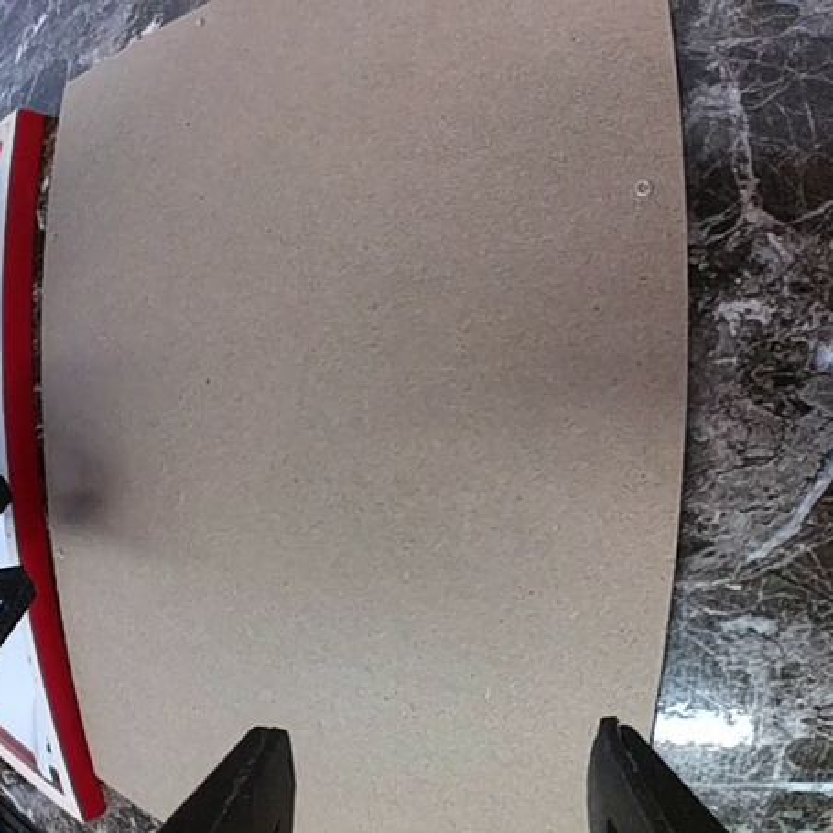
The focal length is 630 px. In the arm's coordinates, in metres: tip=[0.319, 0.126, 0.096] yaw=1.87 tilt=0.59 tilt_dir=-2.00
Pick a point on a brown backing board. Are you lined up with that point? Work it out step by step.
Brown backing board: at (365, 334)
Spot straight below the gripper: (576, 606)
Offset right in the picture ≈ -0.068 m
Offset up in the picture ≈ 0.078 m
Picture right, in the arm's axes = (cos(yaw), sin(yaw)) = (cos(1.87), sin(1.87)) = (-0.295, 0.956)
Picture up, in the arm's axes = (-sin(yaw), cos(yaw)) = (-0.956, -0.295)
Move = offset right · picture right + offset up · picture up = -0.068 · (-0.295, 0.956) + 0.078 · (-0.956, -0.295) = (-0.055, -0.088) m
New position = tip + move = (0.319, 0.126) + (-0.055, -0.088) = (0.264, 0.038) m
Distance to move = √((-0.055)² + (-0.088)²) = 0.104 m
Lined up (within 0.02 m)? 0.104 ≥ 0.02, so no
